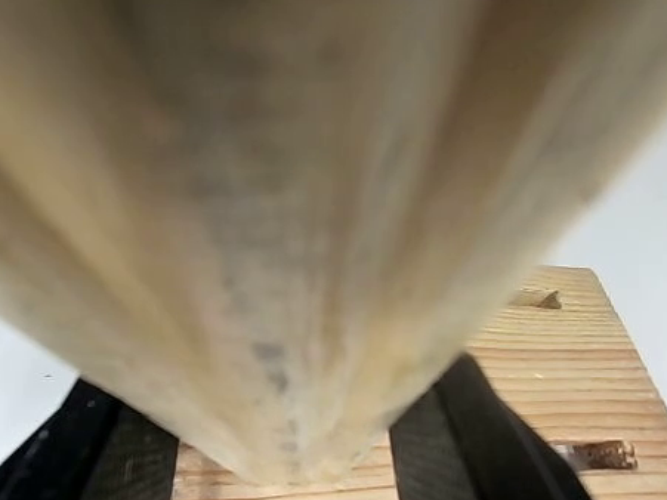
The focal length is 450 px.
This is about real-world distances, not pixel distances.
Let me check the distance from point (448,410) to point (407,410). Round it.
1 centimeter
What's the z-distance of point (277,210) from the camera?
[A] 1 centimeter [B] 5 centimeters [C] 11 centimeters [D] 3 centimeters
B
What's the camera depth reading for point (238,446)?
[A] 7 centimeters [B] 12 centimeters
A
